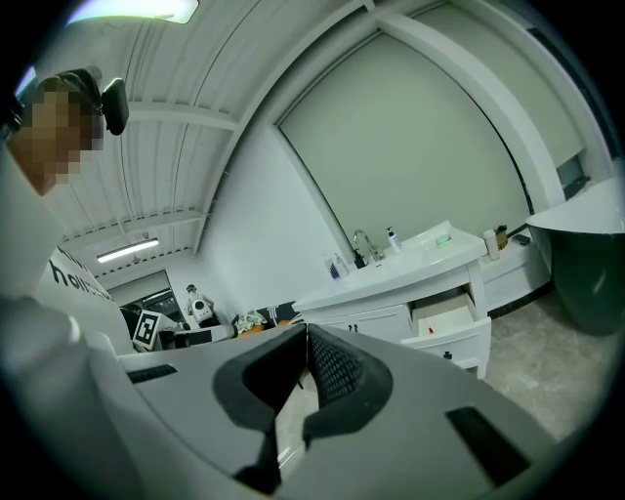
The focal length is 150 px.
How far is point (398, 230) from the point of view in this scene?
1062 mm

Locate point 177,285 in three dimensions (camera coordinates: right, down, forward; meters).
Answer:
(-3.495, 0.893, 3.015)

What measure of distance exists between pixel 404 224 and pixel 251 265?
192.7 centimetres

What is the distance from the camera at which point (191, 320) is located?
116.83 inches

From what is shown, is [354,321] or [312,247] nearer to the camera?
[354,321]

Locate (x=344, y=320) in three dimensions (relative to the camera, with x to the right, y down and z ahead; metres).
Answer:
(0.182, 0.382, 0.757)

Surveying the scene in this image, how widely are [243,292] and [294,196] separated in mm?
1968

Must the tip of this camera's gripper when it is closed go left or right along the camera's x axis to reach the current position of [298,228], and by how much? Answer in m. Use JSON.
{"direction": "left", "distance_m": 0.114}

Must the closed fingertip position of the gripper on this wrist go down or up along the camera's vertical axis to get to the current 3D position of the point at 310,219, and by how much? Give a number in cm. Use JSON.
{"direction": "up", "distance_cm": 33.7}

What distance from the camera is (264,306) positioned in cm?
212.9

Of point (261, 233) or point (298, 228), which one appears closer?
point (298, 228)

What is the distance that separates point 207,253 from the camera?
314.8cm

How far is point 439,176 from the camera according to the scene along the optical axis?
78.3 centimetres

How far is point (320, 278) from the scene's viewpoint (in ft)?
4.510

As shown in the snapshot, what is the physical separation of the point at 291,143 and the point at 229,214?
141.5 centimetres

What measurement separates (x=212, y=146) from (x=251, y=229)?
126.1cm

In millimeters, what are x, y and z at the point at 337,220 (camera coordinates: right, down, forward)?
(243, -290, 1337)

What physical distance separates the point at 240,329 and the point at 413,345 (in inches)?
83.06

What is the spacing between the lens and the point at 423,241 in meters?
0.754

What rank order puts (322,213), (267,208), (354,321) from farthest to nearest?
(267,208) > (322,213) > (354,321)

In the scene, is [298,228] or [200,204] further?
[200,204]

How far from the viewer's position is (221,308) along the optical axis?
11.488 ft

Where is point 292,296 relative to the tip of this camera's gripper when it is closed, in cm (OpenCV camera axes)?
(-21.2, 47.4, 157.1)

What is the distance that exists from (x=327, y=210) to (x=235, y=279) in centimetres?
212.7

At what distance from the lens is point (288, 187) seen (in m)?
1.322

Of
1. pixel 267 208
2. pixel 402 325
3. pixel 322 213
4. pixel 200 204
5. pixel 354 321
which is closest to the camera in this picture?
pixel 402 325

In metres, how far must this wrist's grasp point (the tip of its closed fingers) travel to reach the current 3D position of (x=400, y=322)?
0.690
